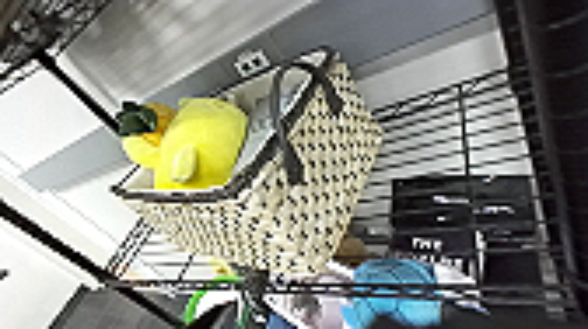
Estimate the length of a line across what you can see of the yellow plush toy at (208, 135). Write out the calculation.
True span ≈ 19.8 cm
Edge pixels: (156, 182), (240, 108)
Span in the image = √((240 − 156)² + (182 − 108)²) = 112 px
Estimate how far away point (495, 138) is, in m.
0.581
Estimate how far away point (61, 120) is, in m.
1.054
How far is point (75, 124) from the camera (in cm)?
103.3
